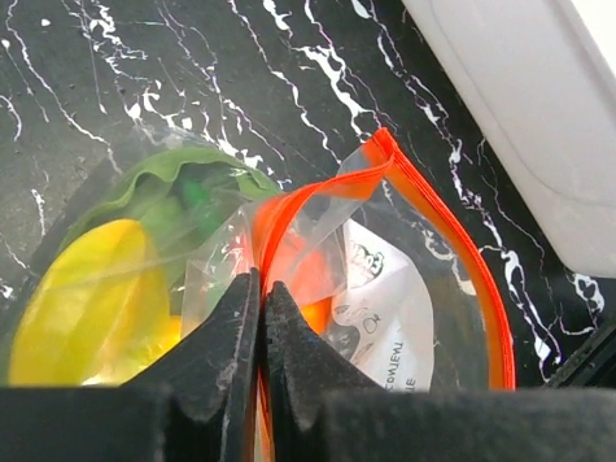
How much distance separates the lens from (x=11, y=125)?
0.309m

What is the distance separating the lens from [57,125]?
0.321m

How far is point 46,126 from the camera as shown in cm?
31.8

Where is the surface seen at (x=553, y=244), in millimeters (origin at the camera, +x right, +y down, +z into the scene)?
(202, 11, 478)

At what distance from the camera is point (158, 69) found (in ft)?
1.154

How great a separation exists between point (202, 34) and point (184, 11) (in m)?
0.019

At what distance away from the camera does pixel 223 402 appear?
6.9 centimetres

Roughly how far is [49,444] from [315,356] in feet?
0.203

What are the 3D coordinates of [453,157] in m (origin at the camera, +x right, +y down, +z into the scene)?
(0.114, -0.058, 0.452)

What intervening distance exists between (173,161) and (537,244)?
31.3cm

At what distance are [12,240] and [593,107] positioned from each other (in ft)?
1.163

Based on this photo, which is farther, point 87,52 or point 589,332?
point 589,332

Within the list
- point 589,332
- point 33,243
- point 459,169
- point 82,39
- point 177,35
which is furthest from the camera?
point 589,332

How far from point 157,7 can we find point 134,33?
2.5cm

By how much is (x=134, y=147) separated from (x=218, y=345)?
0.272 m

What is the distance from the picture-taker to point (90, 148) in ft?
1.078

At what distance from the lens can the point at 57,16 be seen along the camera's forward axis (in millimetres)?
326

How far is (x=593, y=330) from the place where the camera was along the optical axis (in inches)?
19.81

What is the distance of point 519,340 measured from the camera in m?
0.465

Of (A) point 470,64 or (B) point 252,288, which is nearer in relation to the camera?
(B) point 252,288

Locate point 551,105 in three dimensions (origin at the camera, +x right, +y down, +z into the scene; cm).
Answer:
(16.1, -8.3, 38.0)

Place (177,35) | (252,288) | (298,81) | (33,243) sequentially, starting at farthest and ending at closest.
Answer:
(298,81)
(177,35)
(33,243)
(252,288)

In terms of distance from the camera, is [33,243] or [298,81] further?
[298,81]
